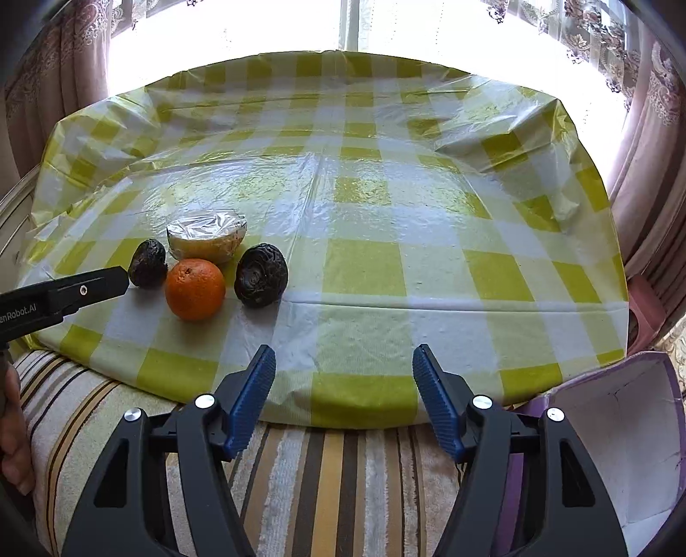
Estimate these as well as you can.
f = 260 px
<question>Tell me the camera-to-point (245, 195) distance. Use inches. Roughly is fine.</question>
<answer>10 in</answer>
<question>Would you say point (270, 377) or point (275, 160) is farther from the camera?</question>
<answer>point (275, 160)</answer>
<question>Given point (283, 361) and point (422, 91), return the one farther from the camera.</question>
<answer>point (422, 91)</answer>
